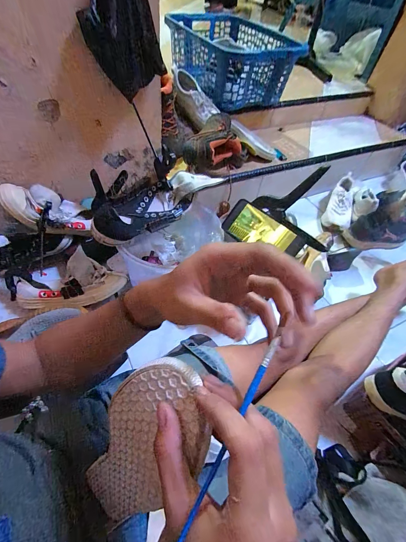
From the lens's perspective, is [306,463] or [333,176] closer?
[306,463]

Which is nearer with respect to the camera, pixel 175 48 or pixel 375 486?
pixel 375 486

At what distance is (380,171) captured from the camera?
1.279 meters

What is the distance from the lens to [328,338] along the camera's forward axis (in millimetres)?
594

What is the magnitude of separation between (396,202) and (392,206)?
0.018 m

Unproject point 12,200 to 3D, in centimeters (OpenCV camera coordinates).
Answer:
(-43.3, -15.4, 56.6)

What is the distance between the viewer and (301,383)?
474 millimetres

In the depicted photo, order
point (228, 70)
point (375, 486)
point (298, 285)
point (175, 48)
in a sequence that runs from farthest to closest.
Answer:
point (175, 48) → point (228, 70) → point (375, 486) → point (298, 285)

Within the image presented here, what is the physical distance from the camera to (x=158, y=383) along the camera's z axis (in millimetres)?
180

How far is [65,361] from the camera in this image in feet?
1.027

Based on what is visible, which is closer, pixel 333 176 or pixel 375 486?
pixel 375 486

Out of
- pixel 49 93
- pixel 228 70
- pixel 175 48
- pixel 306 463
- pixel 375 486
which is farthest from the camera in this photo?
pixel 175 48

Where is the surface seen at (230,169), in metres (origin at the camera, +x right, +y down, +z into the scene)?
(0.084, -0.329, 0.901)

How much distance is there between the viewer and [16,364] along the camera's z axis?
29.9cm

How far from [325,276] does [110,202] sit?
61.5 cm

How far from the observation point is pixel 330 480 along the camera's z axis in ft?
1.507

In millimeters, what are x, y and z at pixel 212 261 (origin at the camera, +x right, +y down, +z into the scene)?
(6, -5, 199)

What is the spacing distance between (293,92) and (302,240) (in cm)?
95.1

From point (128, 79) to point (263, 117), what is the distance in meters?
0.660

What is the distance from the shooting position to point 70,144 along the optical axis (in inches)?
28.47

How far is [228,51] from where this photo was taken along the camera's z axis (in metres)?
0.997

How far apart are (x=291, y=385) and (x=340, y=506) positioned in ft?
0.717

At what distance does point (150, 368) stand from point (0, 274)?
0.754 meters
